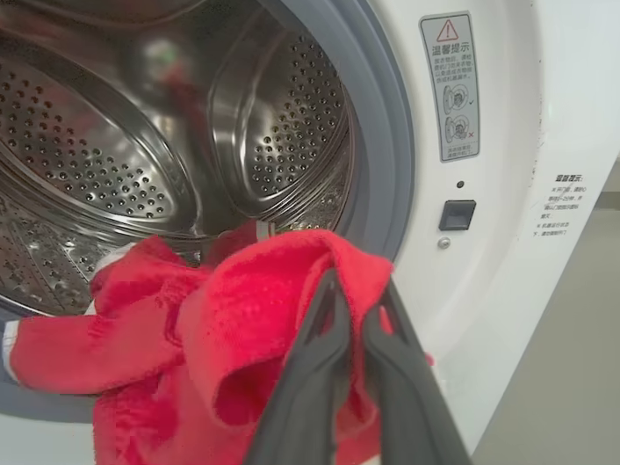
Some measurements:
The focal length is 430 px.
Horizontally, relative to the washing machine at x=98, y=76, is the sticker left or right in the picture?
right

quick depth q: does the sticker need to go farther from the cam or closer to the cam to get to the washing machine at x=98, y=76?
farther

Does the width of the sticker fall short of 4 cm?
yes

